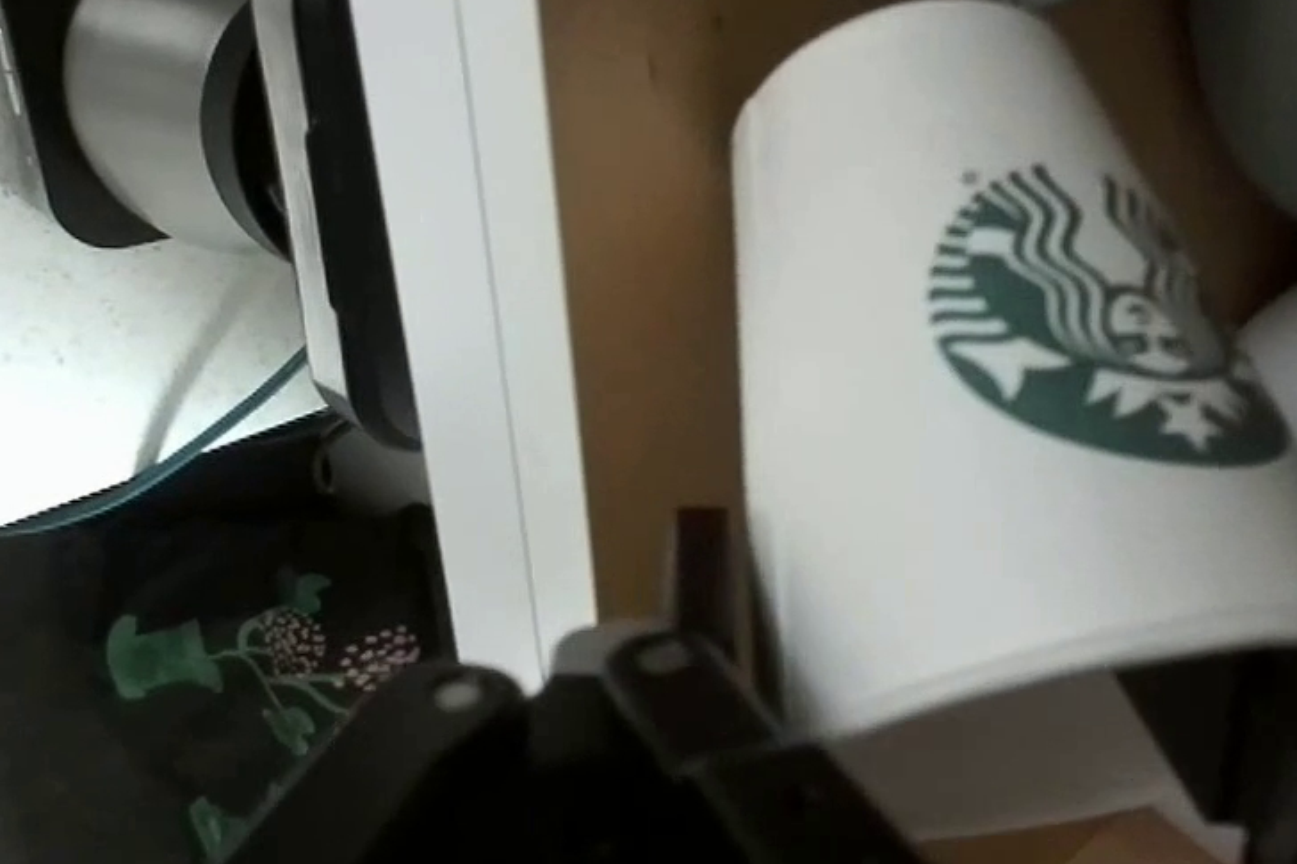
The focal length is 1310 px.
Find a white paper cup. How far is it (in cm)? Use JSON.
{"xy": [1044, 519], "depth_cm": 12.6}
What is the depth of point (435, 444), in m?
0.24
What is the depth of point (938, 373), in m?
0.14
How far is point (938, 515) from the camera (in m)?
0.13
